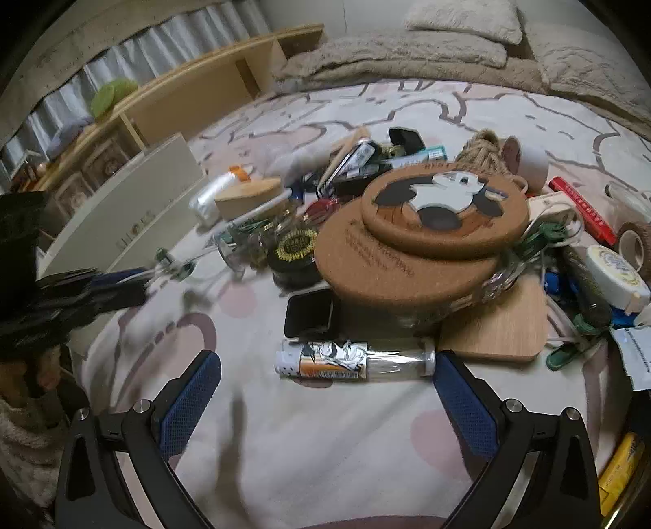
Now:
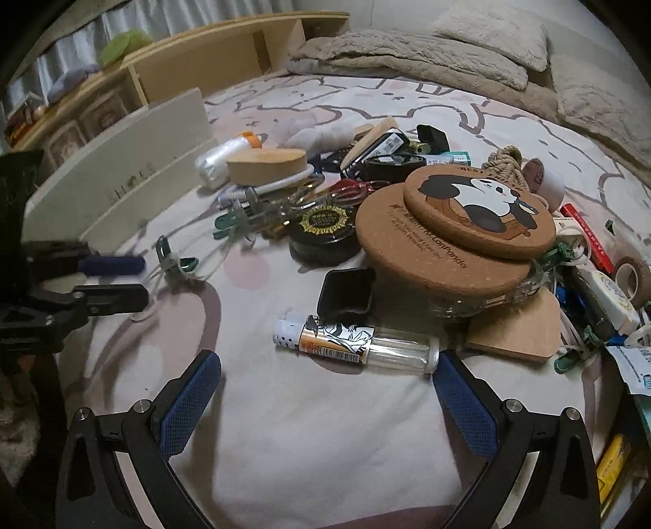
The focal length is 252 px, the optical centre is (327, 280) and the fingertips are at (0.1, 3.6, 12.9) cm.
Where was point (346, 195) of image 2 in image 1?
[317, 216]
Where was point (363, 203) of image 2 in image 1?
[325, 224]
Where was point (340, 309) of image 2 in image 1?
[306, 330]
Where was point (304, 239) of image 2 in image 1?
[280, 266]
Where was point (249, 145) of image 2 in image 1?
[237, 179]
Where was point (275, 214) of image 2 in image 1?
[253, 246]
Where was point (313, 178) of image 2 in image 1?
[292, 203]
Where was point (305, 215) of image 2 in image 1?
[280, 242]
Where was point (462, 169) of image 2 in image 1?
[426, 168]
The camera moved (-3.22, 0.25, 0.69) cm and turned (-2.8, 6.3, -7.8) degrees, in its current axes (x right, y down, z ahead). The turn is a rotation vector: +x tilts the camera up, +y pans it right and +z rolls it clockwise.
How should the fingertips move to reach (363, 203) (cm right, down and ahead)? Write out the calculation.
In image 1: (325, 224)
Lens distortion: small
With the camera's turn undone = (325, 224) rotated by (2.8, -6.3, 7.8) degrees = (306, 209)
Parallax in x = 306 - 363 = -57 px
Pixels from centre = 306 - 327 = -21 px
Depth = (focal length * move right - pixels from centre * move ahead) / parallax = (252 * (-3.22) - (-21) * 0.69) / (-57) = (-811.44 - (-14.49)) / (-57) = -796.95 / (-57) = 14.0 cm
Right of the camera ≈ 2.1 cm
Down from the camera ≈ -4.5 cm
Offset = (right, down, depth) - fingertips = (2.1, -4.5, 14.0) - (0.1, 3.6, 12.9) = (2.0, -8.1, 1.1) cm
Is that point where the fingertips would close? no
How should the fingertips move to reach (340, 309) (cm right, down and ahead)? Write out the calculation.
In image 1: (306, 330)
Lens distortion: small
With the camera's turn undone = (306, 330) rotated by (2.8, -6.3, 7.8) degrees = (272, 313)
Parallax in x = 272 - 340 = -68 px
Pixels from centre = 272 - 327 = -55 px
Depth = (focal length * move right - pixels from centre * move ahead) / parallax = (252 * (-3.22) - (-55) * 0.69) / (-68) = (-811.44 - (-37.95)) / (-68) = -773.49 / (-68) = 11.4 cm
Right of the camera = (x - centre x) * depth / focal length = (340 - 327) * 11.4 / 252 = 0.6 cm
Down from the camera = (y - centre y) * depth / focal length = (309 - 280) * 11.4 / 252 = 1.3 cm
Offset = (right, down, depth) - fingertips = (0.6, 1.3, 11.4) - (0.1, 3.6, 12.9) = (0.5, -2.3, -1.5) cm
Is that point where the fingertips would close? no
